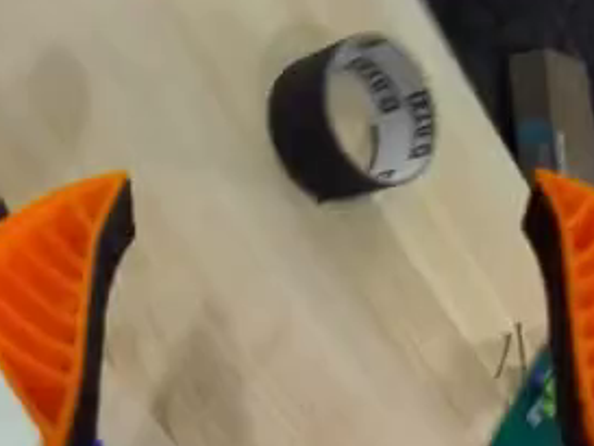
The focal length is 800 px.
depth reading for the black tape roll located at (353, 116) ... 44cm
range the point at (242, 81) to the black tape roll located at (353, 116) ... 6cm
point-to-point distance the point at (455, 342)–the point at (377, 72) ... 18cm
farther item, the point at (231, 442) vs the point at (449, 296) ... the point at (449, 296)
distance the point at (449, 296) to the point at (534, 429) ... 11cm
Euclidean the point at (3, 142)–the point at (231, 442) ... 18cm
